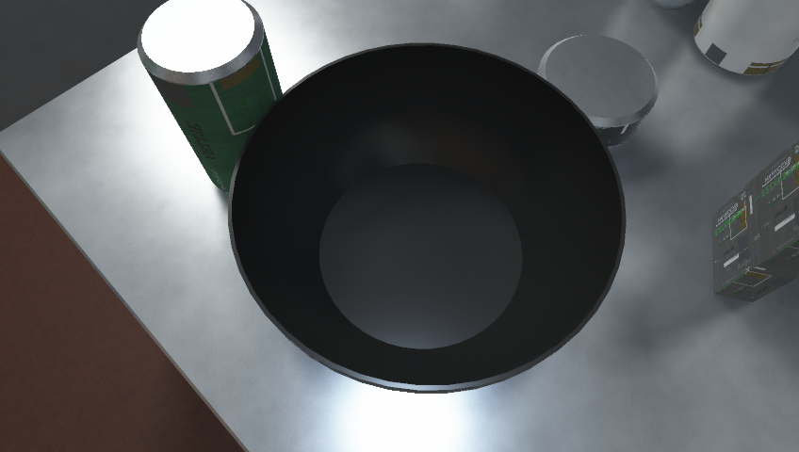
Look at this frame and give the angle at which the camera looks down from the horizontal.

63 degrees

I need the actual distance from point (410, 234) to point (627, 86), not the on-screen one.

0.186m

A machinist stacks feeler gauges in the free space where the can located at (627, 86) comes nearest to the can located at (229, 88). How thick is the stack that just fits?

0.177m

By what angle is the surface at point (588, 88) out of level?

0 degrees

